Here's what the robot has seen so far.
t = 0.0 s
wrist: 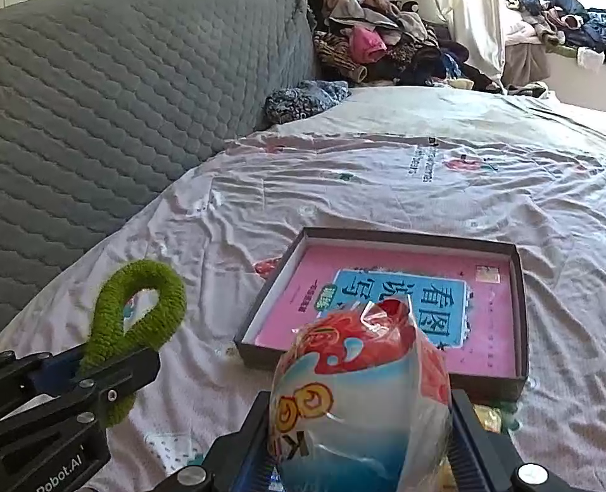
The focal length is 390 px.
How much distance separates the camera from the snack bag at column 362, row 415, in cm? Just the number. 7.7
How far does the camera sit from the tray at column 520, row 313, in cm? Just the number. 38.2
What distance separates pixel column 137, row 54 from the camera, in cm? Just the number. 84.5
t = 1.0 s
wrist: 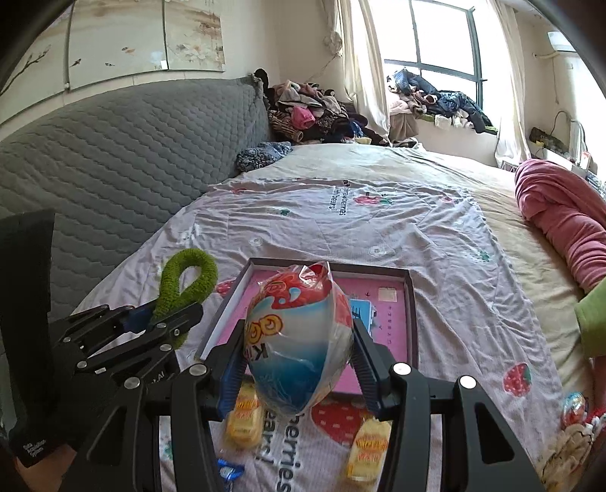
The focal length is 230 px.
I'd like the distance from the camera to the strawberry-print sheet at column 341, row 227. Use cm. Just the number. 54.1
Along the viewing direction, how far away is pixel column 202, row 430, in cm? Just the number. 4.7
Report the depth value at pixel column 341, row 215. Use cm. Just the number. 58.7
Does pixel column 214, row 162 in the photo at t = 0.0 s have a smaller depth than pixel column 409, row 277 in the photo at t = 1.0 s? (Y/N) N
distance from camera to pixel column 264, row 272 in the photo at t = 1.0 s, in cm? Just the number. 45.7
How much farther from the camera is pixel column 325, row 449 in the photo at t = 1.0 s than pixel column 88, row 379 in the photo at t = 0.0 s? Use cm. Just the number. 6.6
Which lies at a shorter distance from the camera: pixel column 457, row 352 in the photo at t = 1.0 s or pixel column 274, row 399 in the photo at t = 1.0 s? pixel column 274, row 399 in the photo at t = 1.0 s
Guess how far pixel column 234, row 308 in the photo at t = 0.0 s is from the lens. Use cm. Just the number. 49.7
